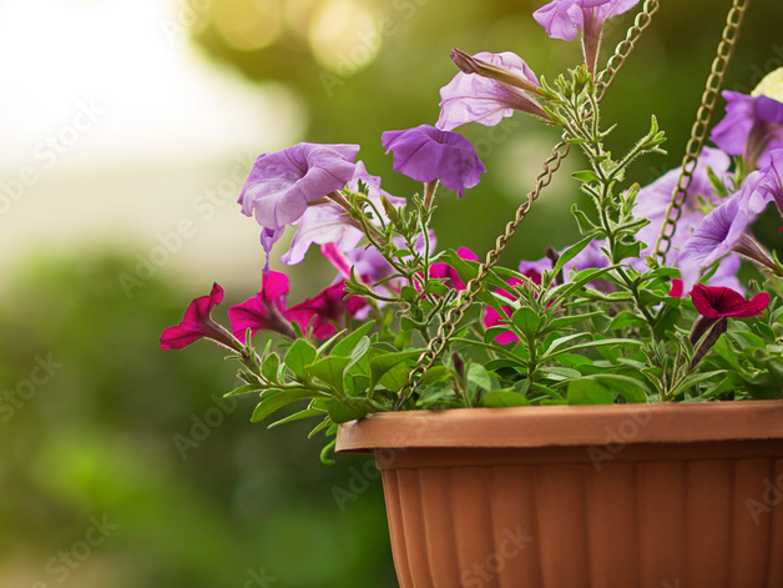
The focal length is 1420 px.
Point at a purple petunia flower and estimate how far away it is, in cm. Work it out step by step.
Position in the image: (690, 205)
Opposite edges: (665, 262), (711, 146)
Apparent size = √((711 - 665)² + (262 - 146)²) = 125 px
Real size ≈ 7.5 cm
Depth = focal length · real size / apparent size = 1420 · 7.5 / 125 = 85.2 cm
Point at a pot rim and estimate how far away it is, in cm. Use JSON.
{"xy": [609, 425], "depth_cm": 63.5}
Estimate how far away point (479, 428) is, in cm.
64.5
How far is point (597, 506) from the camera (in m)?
0.649
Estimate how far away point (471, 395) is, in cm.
67.0
